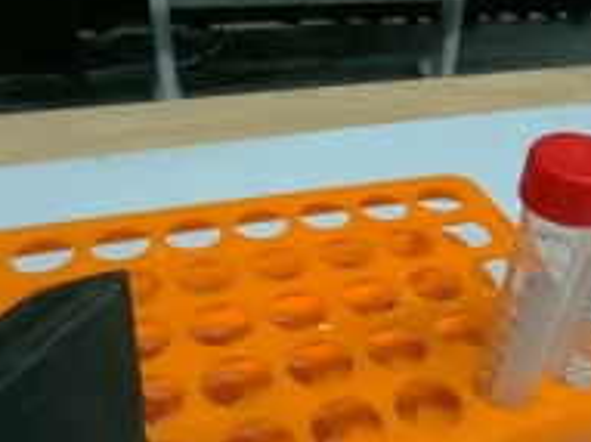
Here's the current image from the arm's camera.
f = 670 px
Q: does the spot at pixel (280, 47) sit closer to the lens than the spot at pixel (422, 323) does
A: No.
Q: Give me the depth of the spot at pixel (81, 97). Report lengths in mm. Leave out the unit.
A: 1804
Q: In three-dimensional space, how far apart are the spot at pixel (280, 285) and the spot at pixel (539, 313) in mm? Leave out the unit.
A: 85
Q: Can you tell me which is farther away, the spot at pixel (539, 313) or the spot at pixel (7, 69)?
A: spot at pixel (7, 69)
